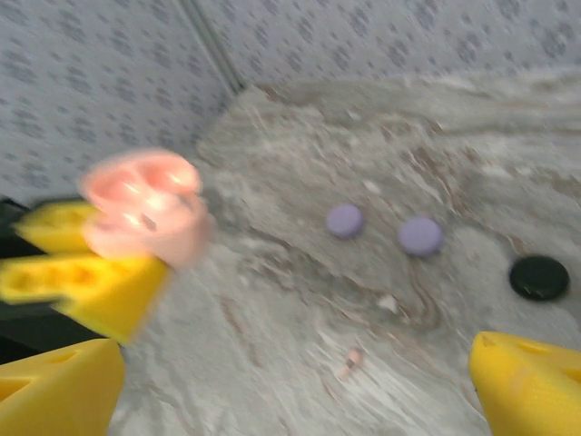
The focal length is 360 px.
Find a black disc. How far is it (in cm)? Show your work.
Pixel: (539, 277)
Edge pixels: (539, 255), (539, 300)
Size in the image = 300 - 255 = 45 px
True size ~ 4.5 cm
Distance from the camera = focal length * true size / size in the image = 360 * 4.5 / 45 = 36.0 cm
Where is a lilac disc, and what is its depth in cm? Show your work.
Pixel: (420, 236)
Edge pixels: (398, 237), (442, 237)
Size in the image = 442 - 398 = 44 px
True size ~ 4.9 cm
Distance from the camera = focal length * true size / size in the image = 360 * 4.9 / 44 = 40.1 cm
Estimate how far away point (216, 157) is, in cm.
71.9
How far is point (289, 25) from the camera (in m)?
0.699
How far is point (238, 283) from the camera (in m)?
0.498
